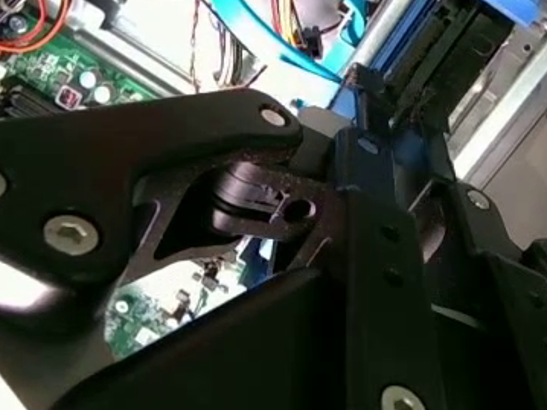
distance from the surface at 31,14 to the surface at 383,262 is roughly 283 millimeters
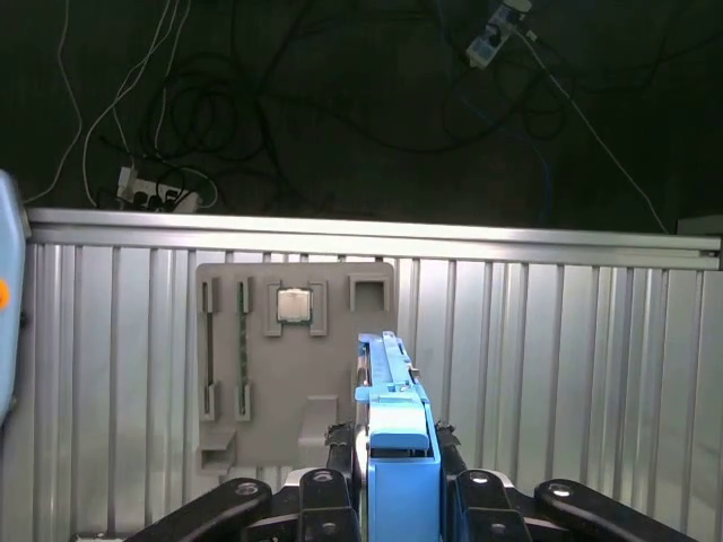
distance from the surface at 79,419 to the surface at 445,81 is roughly 1187 millimeters
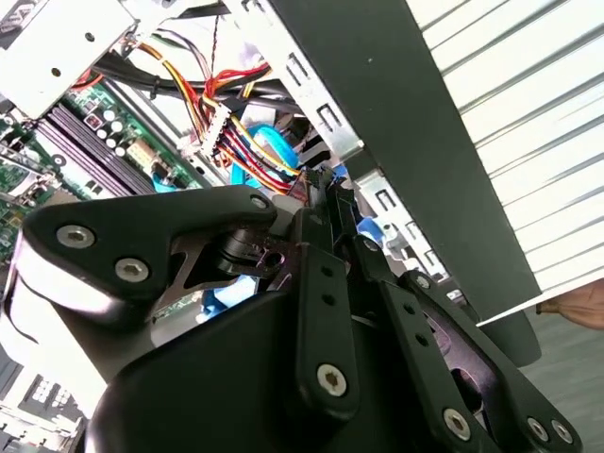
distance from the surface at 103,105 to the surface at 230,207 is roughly 250 millimeters
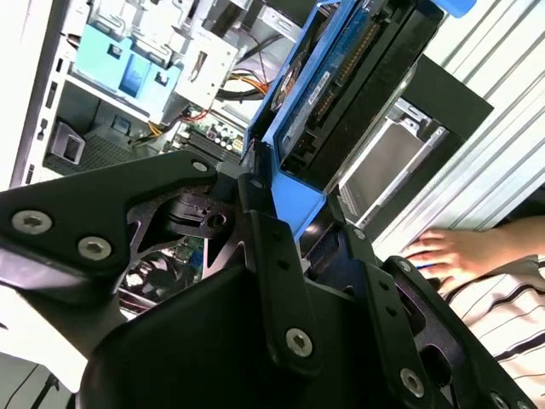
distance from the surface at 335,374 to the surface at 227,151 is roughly 428 millimeters
